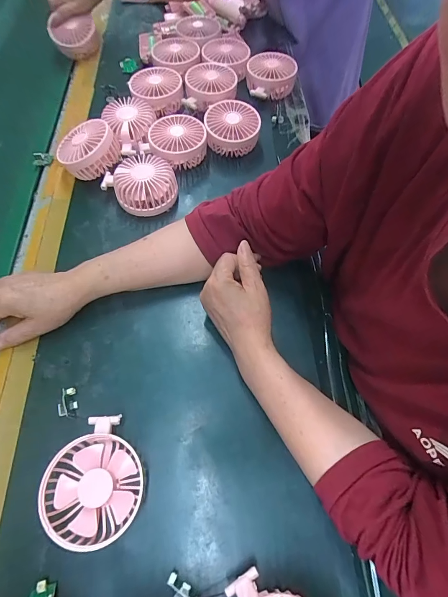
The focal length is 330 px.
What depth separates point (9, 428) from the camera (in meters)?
0.345

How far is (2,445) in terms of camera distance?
0.338 m

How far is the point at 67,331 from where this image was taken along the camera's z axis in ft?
1.302

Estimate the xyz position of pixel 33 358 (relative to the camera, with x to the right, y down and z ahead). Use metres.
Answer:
(-0.221, 0.069, 0.383)

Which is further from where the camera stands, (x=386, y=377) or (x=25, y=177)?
(x=25, y=177)

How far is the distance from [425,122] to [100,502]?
1.303ft

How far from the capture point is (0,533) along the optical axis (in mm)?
302

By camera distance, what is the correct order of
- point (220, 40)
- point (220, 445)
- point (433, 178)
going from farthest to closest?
point (220, 40), point (220, 445), point (433, 178)

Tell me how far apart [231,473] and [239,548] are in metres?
0.061

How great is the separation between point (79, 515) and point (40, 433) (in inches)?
3.61

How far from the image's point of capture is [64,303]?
37.2cm

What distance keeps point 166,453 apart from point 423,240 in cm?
30.1

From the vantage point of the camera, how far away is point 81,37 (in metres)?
0.675

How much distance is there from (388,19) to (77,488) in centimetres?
288.0

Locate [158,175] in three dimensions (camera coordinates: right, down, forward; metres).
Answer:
(-0.091, -0.171, 0.460)

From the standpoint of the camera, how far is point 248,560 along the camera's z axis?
0.304m

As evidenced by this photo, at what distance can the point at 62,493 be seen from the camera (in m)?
0.305

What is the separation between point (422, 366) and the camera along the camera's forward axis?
24.4 centimetres

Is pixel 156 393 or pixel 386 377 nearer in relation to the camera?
pixel 386 377

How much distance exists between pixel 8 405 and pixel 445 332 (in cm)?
41.5

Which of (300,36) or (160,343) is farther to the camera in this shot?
(300,36)

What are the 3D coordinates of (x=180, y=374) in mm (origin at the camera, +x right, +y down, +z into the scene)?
(-51, 88, 384)

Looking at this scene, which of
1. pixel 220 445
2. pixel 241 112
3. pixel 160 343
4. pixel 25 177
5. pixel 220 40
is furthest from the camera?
pixel 25 177
